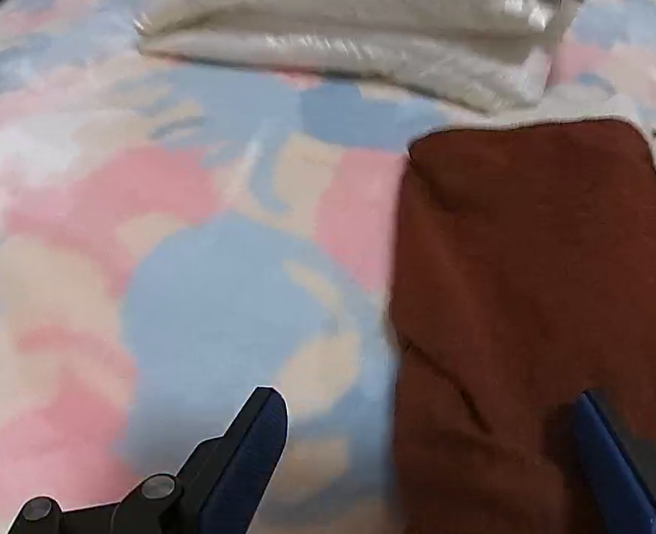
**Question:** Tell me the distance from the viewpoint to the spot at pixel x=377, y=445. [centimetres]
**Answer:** 15.7 cm

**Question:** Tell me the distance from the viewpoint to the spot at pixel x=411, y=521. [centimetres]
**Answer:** 13.0 cm

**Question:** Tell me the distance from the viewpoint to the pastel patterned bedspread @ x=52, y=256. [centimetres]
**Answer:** 19.8 cm

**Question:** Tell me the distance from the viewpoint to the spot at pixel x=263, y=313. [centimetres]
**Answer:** 18.6 cm

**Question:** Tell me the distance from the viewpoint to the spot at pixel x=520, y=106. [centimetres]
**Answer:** 26.0 cm

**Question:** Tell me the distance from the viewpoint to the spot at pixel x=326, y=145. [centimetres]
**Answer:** 24.4 cm

